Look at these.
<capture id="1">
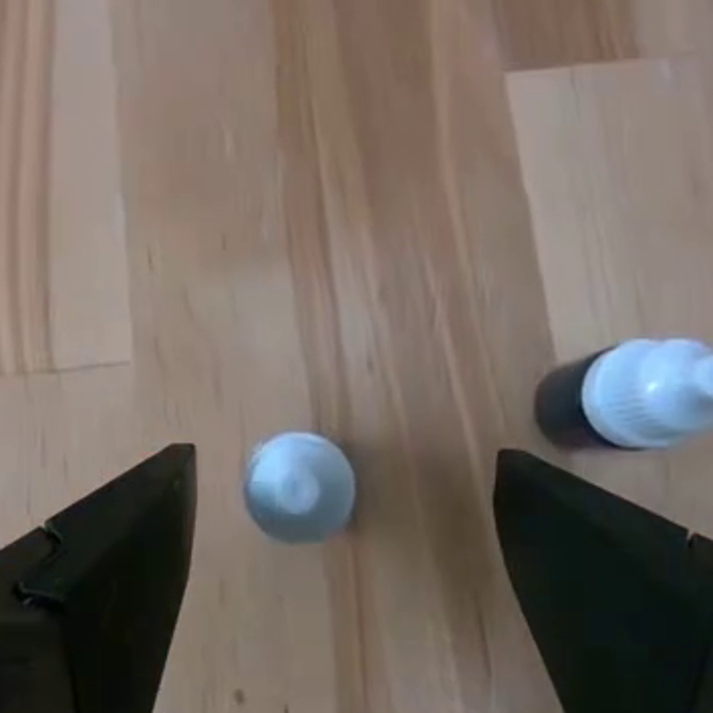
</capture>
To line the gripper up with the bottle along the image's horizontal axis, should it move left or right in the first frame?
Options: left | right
right
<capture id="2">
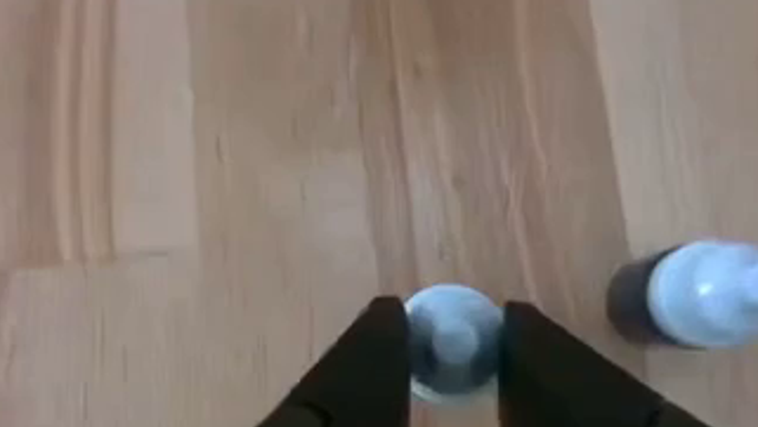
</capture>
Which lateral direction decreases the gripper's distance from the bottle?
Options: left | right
right
